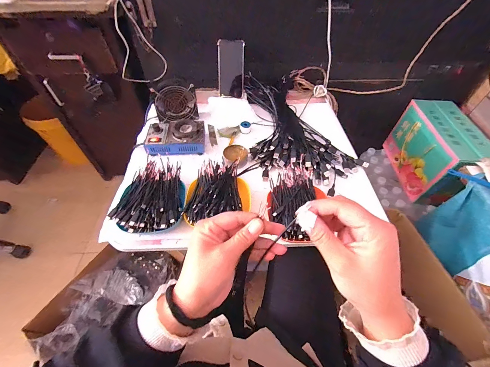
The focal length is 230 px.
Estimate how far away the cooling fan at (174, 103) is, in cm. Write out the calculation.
Opposite edges: (151, 98), (196, 98)
Actual size ≈ 13.0 cm
Size in the image = 196 - 151 = 45 px
Distance from the camera = focal length * actual size / size in the image = 230 * 13.0 / 45 = 66.4 cm
